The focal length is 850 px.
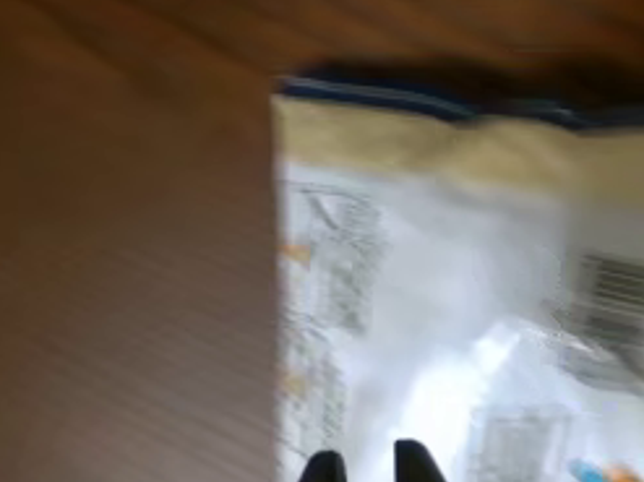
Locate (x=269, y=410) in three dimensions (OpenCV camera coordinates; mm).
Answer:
(-14, 47, 240)

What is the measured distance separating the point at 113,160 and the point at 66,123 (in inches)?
0.74

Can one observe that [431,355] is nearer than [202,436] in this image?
Yes

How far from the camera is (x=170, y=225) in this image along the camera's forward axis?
24.6 cm

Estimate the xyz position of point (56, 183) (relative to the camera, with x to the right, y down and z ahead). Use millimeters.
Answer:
(-79, -17, 255)

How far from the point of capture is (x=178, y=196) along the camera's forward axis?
245mm

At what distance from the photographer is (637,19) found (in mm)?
213

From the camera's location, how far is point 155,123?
0.808 feet

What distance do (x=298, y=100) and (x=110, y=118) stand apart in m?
0.060

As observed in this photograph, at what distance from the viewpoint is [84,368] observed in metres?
0.254

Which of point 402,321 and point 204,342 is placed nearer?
point 402,321

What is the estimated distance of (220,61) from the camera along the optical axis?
241 millimetres

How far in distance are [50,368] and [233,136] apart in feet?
0.293

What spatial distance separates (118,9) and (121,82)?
0.022 m

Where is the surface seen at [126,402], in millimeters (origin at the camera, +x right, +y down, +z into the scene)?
(-57, 47, 251)

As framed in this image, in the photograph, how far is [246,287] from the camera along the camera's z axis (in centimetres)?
24.1

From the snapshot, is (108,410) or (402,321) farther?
(108,410)

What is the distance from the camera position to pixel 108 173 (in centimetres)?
25.0

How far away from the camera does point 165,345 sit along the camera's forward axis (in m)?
0.248

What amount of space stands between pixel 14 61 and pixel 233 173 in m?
0.079
